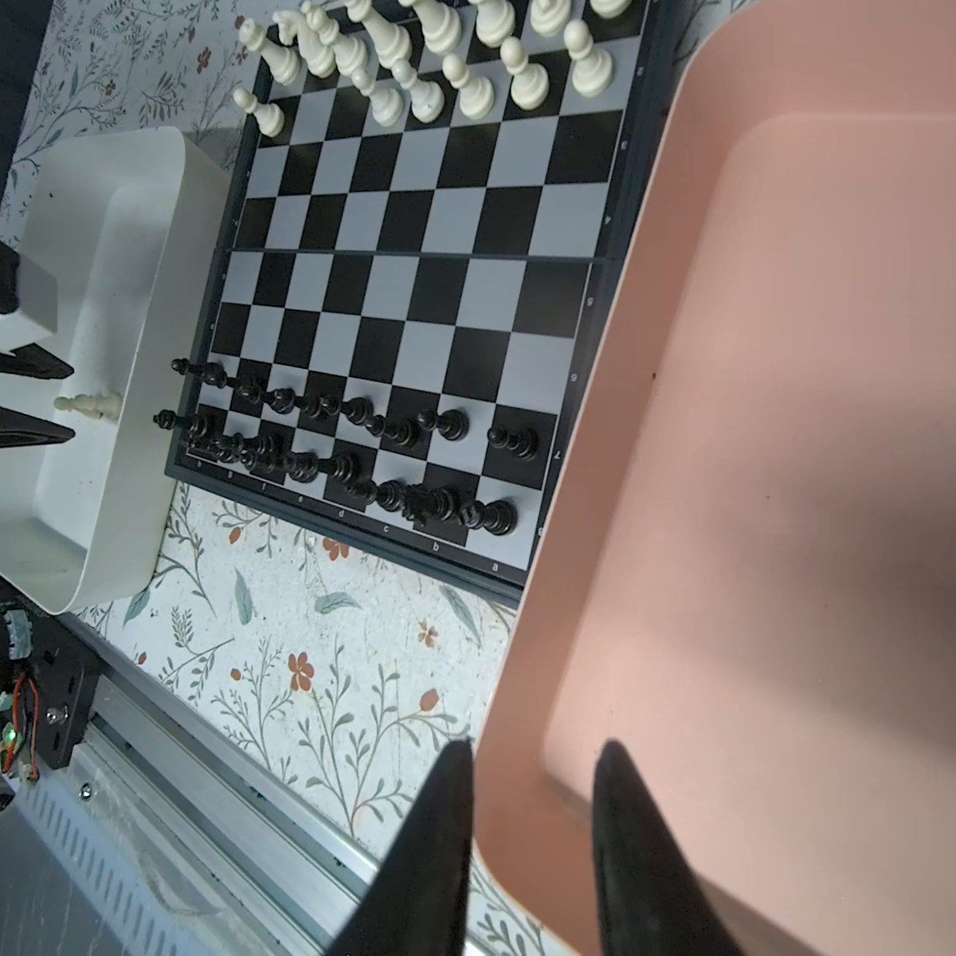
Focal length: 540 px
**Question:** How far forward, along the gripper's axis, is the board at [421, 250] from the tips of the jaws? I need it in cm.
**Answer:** 19.1

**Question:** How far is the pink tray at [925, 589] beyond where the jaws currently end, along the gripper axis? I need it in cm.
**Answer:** 6.3

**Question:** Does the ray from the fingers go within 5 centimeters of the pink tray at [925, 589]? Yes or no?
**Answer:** No

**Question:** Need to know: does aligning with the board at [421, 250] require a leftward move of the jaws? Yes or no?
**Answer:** Yes

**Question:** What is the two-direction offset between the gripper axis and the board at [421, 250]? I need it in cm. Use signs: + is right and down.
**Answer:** [-4.7, -6.0]

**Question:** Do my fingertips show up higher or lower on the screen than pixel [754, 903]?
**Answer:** Higher

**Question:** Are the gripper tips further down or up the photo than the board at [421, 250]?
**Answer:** Down

